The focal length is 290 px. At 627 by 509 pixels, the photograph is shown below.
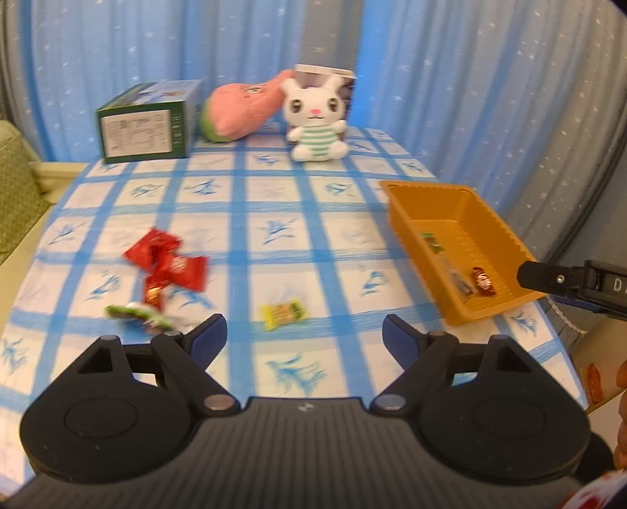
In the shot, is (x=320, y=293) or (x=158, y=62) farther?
(x=158, y=62)

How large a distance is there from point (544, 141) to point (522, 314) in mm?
869

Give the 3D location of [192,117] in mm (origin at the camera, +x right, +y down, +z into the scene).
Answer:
(-248, -287, 566)

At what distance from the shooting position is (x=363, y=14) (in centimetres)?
60.2

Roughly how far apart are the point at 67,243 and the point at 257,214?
310 millimetres

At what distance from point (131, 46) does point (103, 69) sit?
0.547ft

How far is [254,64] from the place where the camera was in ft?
2.440

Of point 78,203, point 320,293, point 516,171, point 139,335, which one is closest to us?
point 139,335

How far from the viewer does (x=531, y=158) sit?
0.836m

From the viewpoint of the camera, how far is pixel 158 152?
526 mm

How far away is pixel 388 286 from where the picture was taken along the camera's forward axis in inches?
14.72

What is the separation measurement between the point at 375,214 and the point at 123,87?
0.925 m

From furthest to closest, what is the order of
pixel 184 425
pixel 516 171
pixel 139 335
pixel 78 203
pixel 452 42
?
pixel 516 171
pixel 452 42
pixel 78 203
pixel 139 335
pixel 184 425

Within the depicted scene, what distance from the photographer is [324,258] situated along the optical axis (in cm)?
39.6

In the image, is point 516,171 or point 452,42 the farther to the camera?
point 516,171

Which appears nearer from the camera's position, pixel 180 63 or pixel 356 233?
pixel 356 233

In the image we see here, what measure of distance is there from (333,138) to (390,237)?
0.816ft

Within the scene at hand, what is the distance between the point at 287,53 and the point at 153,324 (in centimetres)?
79.3

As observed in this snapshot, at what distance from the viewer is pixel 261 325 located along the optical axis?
0.309 meters

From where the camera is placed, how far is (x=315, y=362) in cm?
28.3

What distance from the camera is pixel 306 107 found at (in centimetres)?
52.5

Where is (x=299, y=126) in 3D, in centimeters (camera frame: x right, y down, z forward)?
(-1.2, -24.5, 55.7)

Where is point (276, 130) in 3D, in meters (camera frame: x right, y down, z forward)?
(-0.075, -0.308, 0.723)
